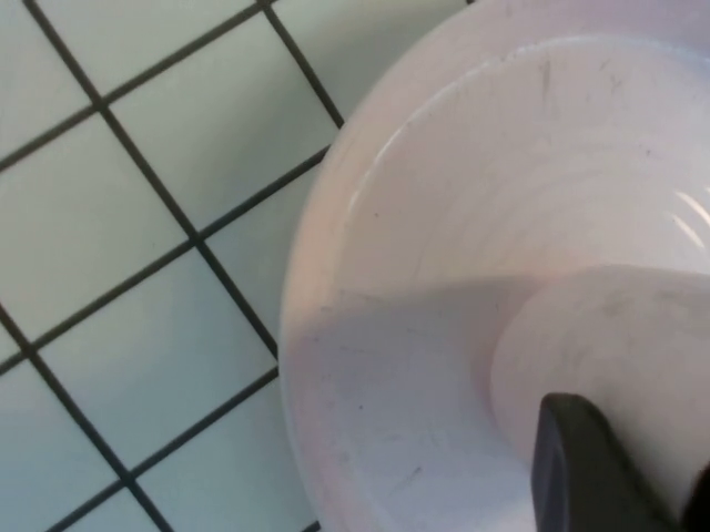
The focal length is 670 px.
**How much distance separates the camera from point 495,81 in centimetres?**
18.7

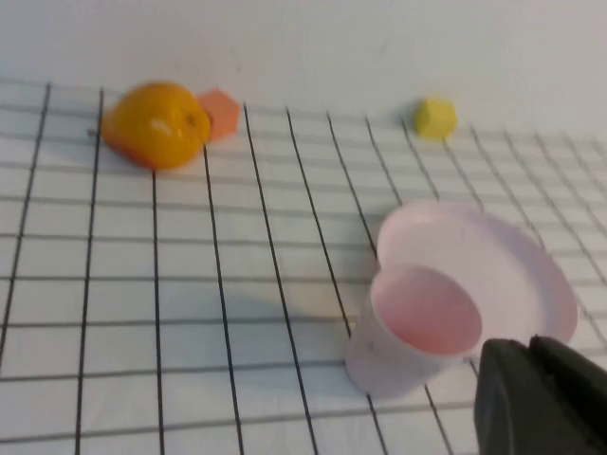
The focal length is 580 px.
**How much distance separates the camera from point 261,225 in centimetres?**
50.1

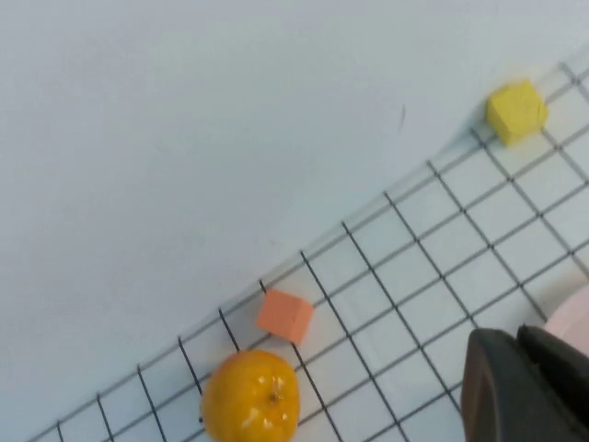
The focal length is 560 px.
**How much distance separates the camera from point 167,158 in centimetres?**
34.9

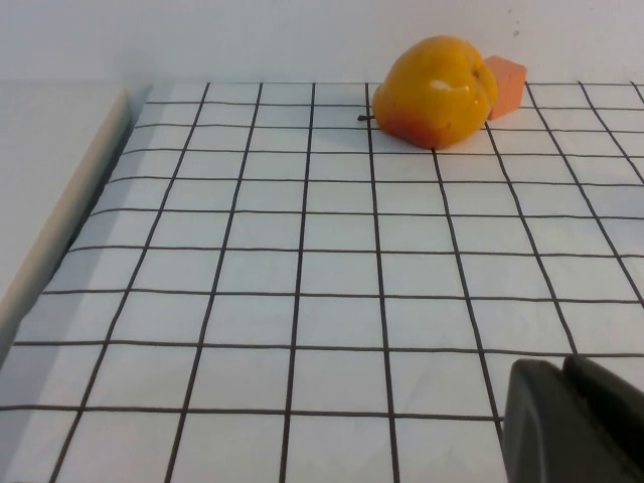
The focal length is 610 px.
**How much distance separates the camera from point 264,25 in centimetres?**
52.4

